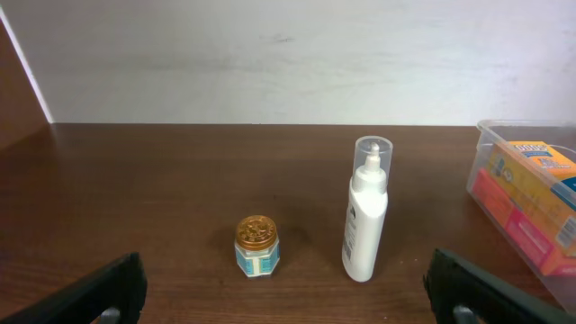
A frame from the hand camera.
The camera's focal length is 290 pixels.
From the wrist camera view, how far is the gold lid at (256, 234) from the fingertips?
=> 185mm from the fingertips.
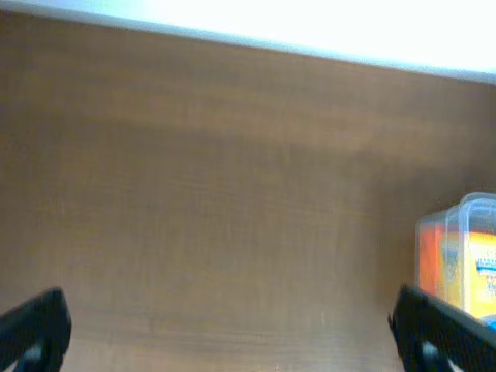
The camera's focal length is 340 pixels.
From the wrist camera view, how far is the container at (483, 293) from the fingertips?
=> 357mm from the fingertips.
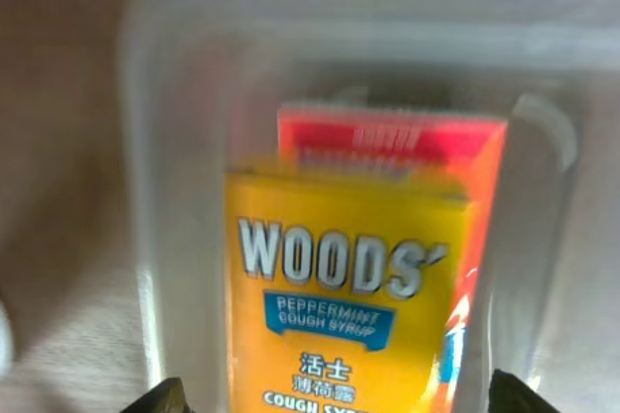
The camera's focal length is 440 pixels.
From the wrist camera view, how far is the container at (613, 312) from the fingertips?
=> 147mm from the fingertips.
